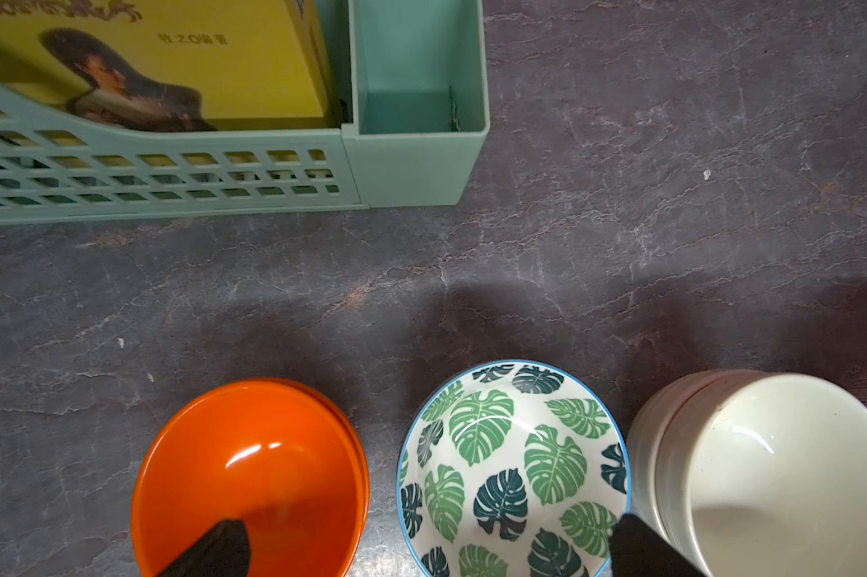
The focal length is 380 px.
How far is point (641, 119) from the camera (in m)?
0.280
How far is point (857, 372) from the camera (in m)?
0.281
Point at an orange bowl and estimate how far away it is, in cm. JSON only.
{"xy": [257, 455], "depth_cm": 22.1}
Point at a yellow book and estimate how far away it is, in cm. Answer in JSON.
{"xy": [149, 60], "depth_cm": 14.8}
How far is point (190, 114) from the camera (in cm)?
18.4
